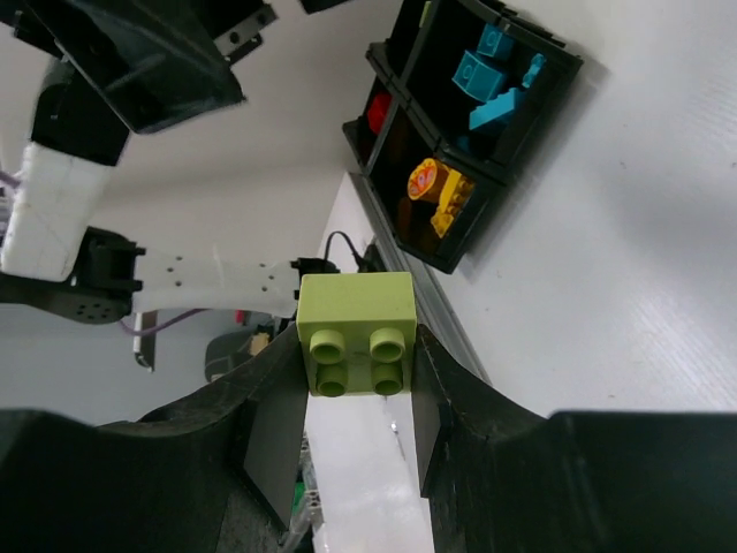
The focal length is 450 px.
Give me the difference in range between the spot at (656, 368) and the lime brick located at (358, 334), the first being farther.
=> 192 millimeters.
Give me the difference in range between the spot at (89, 156) and the spot at (62, 46), the first being farther.
=> 142 millimeters.
Give me the difference in range between the spot at (6, 368) and the spot at (326, 107), the first being farther.
=> 1718 millimeters.
Give me the difference in range between the spot at (380, 519) and the spot at (707, 50), the first being farther.
=> 368 millimeters.
Determine the distance from the spot at (326, 107) to the lime brick located at (358, 334).
=> 707 millimeters.
